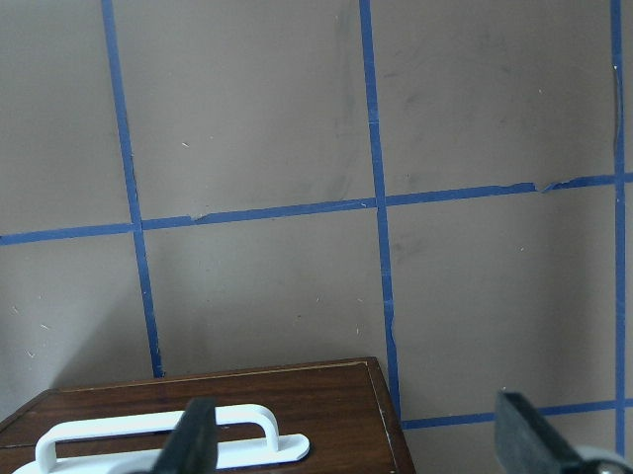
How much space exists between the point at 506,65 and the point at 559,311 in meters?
0.251

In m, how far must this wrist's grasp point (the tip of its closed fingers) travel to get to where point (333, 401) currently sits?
0.240

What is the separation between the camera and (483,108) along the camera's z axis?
17.33 inches

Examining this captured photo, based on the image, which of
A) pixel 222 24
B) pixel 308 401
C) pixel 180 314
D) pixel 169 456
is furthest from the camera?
pixel 180 314

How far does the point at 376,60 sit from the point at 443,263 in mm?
208

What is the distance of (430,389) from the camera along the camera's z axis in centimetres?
47.5

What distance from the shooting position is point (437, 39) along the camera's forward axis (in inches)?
17.03

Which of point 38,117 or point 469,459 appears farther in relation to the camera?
point 469,459

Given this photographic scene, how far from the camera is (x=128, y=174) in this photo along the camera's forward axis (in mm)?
448

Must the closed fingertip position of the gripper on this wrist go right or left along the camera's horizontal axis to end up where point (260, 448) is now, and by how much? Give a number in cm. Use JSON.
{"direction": "left", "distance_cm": 5.4}

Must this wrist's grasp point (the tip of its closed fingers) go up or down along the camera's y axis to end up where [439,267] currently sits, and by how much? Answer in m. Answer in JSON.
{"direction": "up", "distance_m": 0.027}

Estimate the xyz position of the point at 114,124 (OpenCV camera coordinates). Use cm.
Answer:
(-20.1, -10.6, 44.1)

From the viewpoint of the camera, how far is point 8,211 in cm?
45.2

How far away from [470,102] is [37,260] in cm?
45.6

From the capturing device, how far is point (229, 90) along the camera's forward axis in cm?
43.7

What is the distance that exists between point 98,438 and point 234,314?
6.28 inches

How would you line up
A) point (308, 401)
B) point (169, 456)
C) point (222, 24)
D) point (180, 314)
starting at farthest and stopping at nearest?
point (180, 314) > point (222, 24) > point (308, 401) > point (169, 456)

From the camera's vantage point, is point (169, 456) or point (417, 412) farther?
point (417, 412)

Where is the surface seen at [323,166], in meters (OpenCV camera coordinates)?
(0.002, -0.066, 0.447)

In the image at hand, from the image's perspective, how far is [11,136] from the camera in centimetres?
44.2

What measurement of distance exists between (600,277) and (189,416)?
1.506ft

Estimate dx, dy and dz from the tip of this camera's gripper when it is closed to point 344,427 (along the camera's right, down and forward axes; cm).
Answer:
(0.6, 8.6, 18.5)

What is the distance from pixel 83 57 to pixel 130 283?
22.3 centimetres

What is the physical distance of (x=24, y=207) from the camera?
452mm

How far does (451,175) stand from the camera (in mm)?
448

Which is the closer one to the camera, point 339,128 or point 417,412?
point 339,128

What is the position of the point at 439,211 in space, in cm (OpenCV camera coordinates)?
(11.6, -2.2, 45.2)
